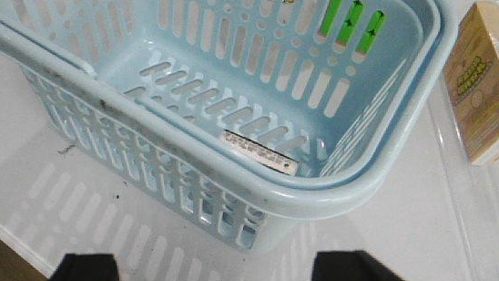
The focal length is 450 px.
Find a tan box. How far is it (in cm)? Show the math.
Pixel: (473, 67)
Endpoints: (471, 7), (471, 161)
Size in the image = 161 - 7 = 154 px
Real size ~ 16.4 cm
Depth = focal length * real size / size in the image = 450 * 16.4 / 154 = 47.9 cm
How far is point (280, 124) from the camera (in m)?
0.476
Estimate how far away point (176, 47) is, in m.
0.512
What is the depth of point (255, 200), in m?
0.241
